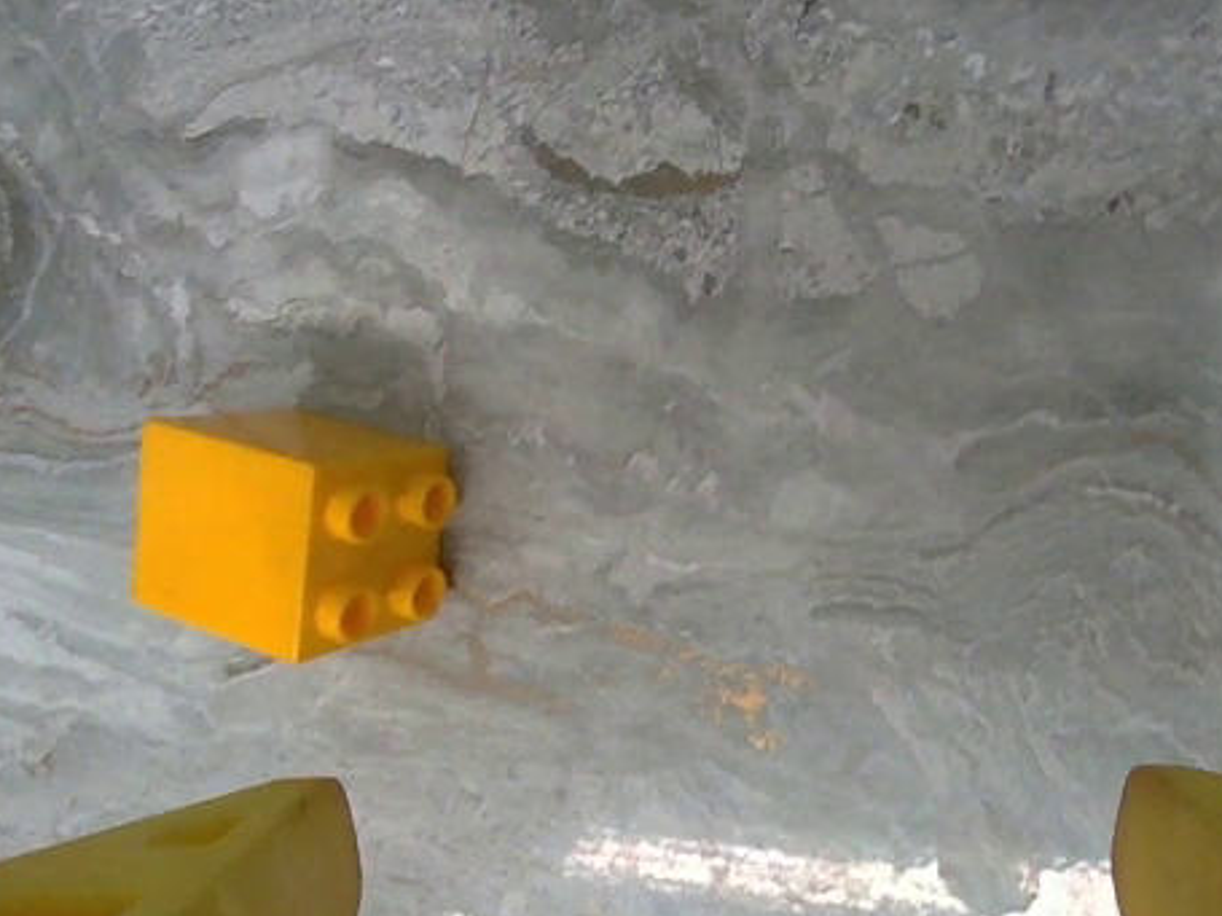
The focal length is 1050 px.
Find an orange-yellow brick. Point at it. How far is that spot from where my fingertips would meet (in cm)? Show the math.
Where the fingertips would meet: pixel (738, 825), depth ≈ 9.3 cm
Orange-yellow brick: pixel (294, 535), depth ≈ 15.7 cm
Ahead = object depth - fingertip depth = 15.7 - 9.3 = 6.4 cm
Right of the fingertips ≈ -6.6 cm
Down from the fingertips ≈ -1.9 cm
Total distance = √(ahead² + right² + down²) = √(6.4² + (-6.6)² + (-1.9)²) = 9.4 cm
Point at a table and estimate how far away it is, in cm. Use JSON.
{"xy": [1070, 321], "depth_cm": 13.9}
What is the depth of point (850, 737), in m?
0.156
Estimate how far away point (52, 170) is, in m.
0.223
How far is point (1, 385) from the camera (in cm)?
23.5
